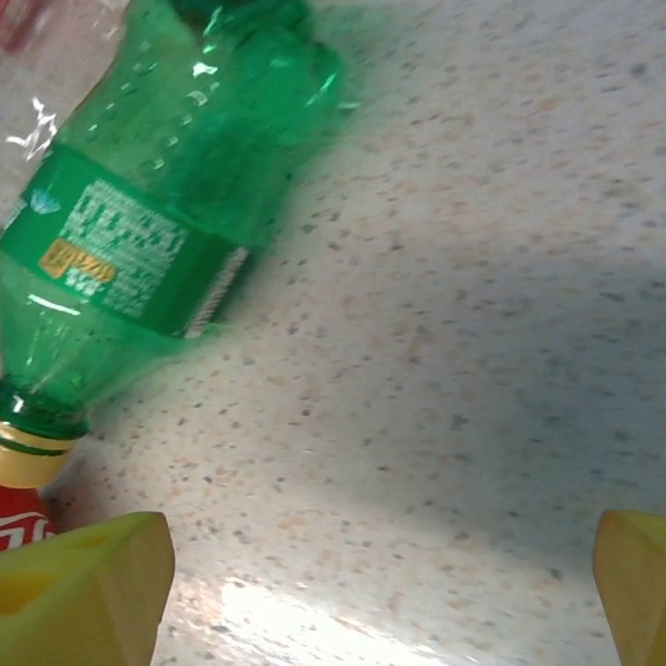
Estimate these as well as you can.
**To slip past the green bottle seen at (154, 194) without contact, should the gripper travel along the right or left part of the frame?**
right

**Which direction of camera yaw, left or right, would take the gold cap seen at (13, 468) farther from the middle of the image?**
right

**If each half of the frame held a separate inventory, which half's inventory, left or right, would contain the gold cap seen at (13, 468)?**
left

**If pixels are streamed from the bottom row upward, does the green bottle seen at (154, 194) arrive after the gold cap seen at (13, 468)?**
yes

